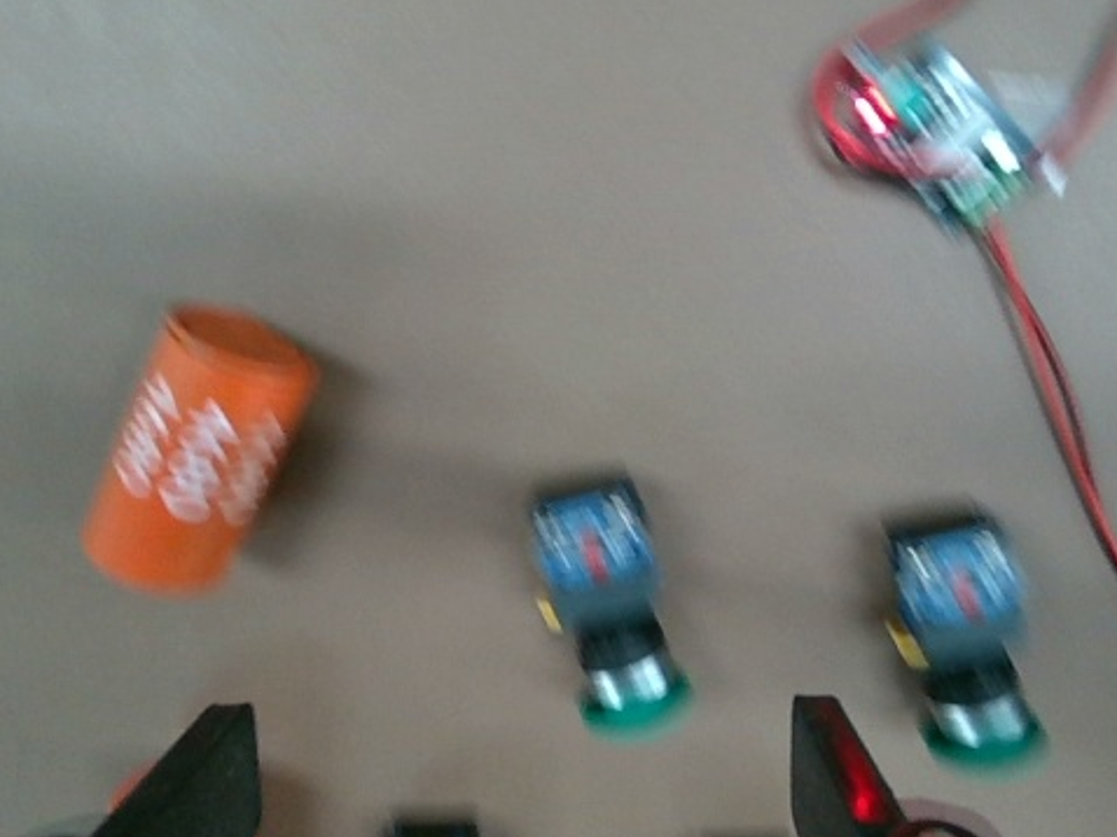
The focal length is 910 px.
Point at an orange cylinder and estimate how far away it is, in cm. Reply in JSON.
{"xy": [223, 391], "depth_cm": 26.1}
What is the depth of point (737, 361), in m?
0.296
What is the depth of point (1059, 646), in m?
0.311
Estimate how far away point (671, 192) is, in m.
0.286
